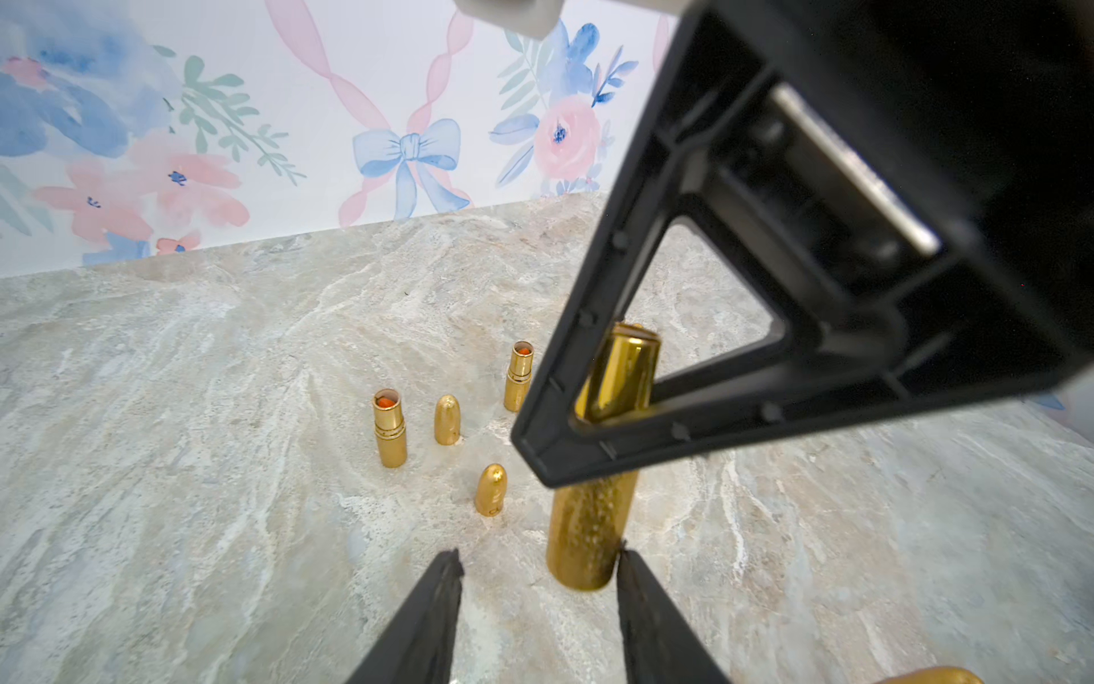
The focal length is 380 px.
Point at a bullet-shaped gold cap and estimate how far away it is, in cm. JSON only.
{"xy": [446, 416], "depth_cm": 27.2}
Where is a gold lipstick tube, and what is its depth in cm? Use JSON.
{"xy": [385, 402], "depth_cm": 23.6}
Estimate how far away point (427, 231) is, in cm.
50.2
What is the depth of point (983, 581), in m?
0.285
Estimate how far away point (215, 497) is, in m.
0.236
